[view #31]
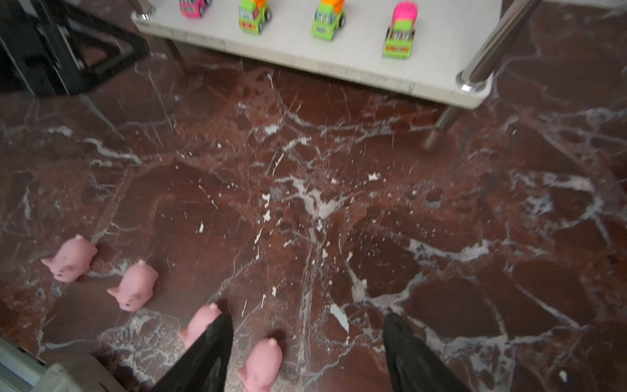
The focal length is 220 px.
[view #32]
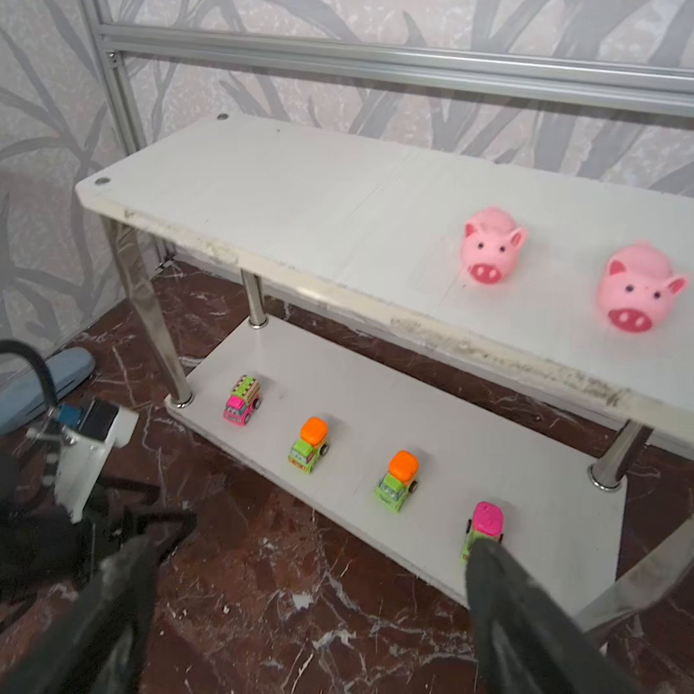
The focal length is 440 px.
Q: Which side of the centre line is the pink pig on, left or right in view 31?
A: left
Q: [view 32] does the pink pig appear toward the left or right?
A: right
